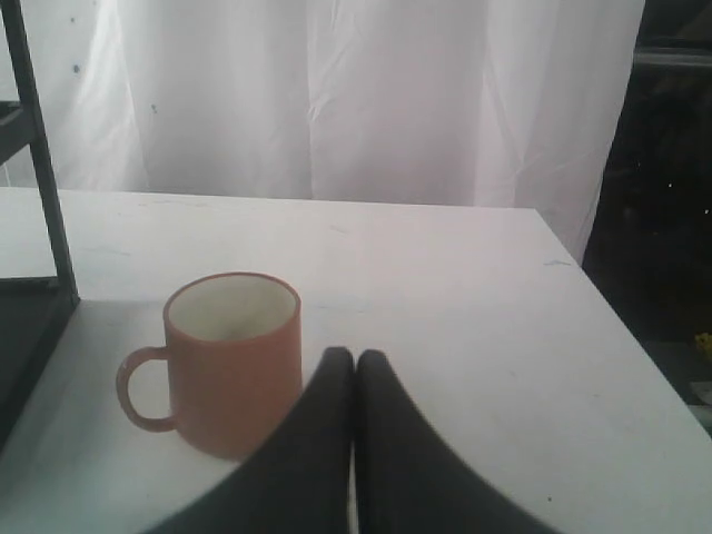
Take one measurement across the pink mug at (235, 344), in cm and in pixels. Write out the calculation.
Physical size ≈ 11.3 cm
Opposite edges: (174, 429), (283, 281)
Size in pixels = √((283 - 174)² + (429 - 281)²) = 184 px
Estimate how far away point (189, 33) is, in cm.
73.1
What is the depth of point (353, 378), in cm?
10.1
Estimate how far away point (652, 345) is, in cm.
170.1
